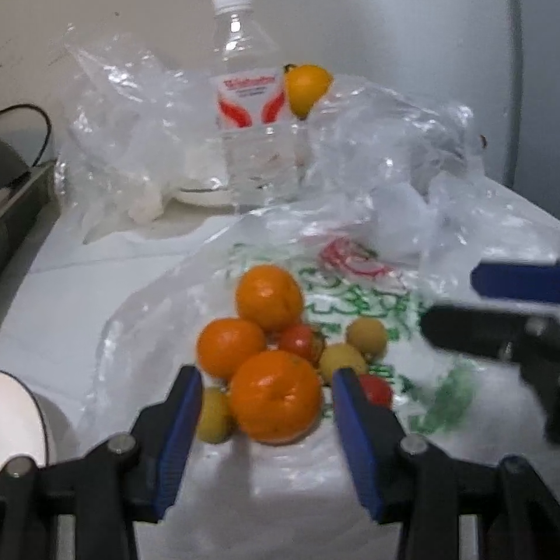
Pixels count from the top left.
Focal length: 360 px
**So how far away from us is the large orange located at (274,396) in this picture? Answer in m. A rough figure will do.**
0.15 m.

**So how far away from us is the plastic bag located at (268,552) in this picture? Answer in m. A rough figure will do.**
0.12 m.

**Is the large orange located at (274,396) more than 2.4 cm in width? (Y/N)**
Y.

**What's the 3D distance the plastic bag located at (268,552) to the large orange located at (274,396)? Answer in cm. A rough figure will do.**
7 cm.

